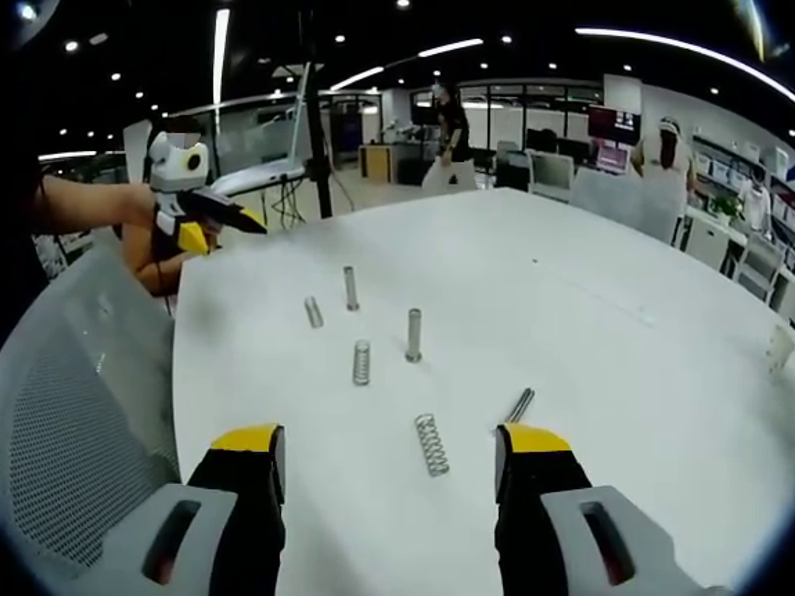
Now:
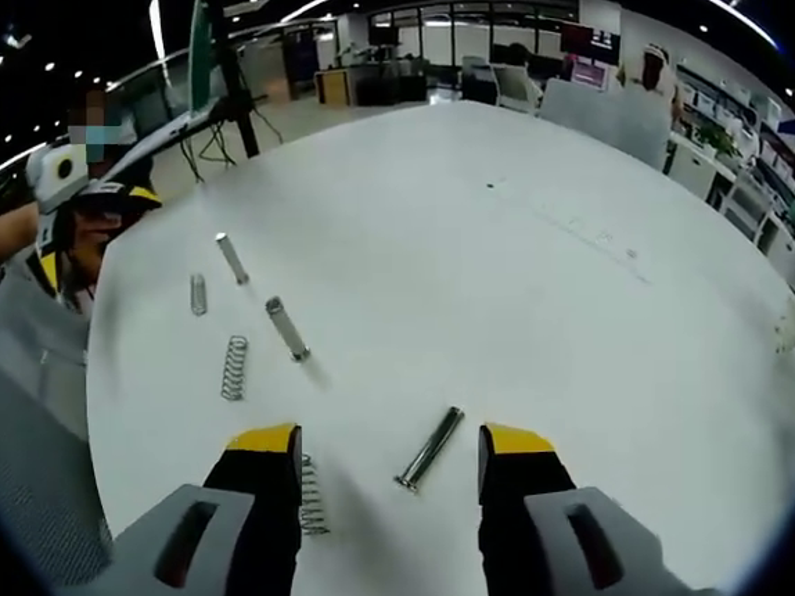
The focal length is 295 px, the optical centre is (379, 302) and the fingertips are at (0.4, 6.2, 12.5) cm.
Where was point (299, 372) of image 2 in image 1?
[415, 369]
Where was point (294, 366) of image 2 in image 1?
[409, 365]
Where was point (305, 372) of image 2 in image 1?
[419, 369]
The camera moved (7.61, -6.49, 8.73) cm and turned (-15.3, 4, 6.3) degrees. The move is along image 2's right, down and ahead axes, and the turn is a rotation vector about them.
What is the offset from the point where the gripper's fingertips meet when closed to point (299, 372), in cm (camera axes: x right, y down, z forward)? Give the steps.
Match in image 1: (415, 369)
Lens distortion: small
Without the rotation = (415, 369) rotated by (15.3, -4, -6.3) degrees = (396, 286)
Shift in x = 396 - 299 = 97 px
Pixels from centre = 396 - 379 = 17 px
Depth = (focal length · move right - pixels from centre · move ahead) / shift = (295 · 7.61 - 17 · 8.73) / 97 = (2244.95 - 148.41) / 97 = 2096.54 / 97 = 21.6 cm
Right of the camera ≈ -6.1 cm
Down from the camera ≈ 5.4 cm
From the fingertips = (right, down, depth) - fingertips = (-6.1, 5.4, 21.6) - (0.4, 6.2, 12.5) = (-6.5, -0.8, 9.1) cm
Between the fingers? no
